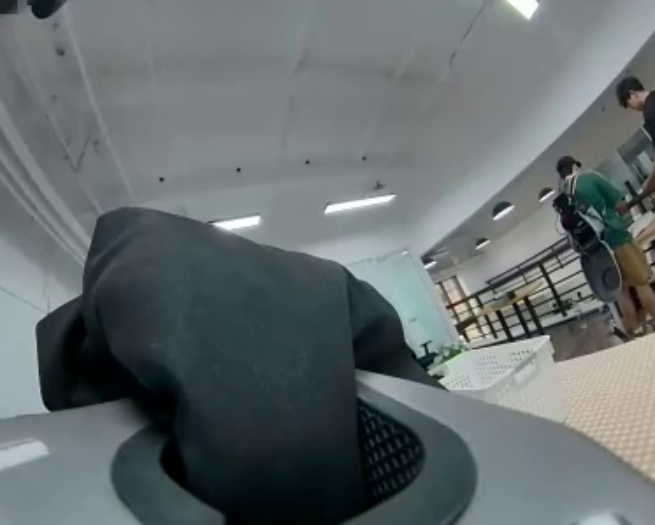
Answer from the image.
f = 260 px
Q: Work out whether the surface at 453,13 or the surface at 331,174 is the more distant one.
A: The surface at 331,174 sits farther back.
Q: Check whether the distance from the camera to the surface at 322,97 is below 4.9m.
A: yes
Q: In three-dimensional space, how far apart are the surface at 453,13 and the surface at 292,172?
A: They're about 2.94m apart.
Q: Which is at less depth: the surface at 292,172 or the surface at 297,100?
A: The closer one is the surface at 297,100.
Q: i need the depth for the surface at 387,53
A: Roughly 2.49m from the viewpoint.
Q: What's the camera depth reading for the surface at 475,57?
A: 2.78m or so.
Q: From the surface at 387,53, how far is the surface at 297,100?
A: Best guess: 1.19m.
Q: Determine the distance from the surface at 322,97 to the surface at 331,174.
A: Roughly 1.29m in a straight line.
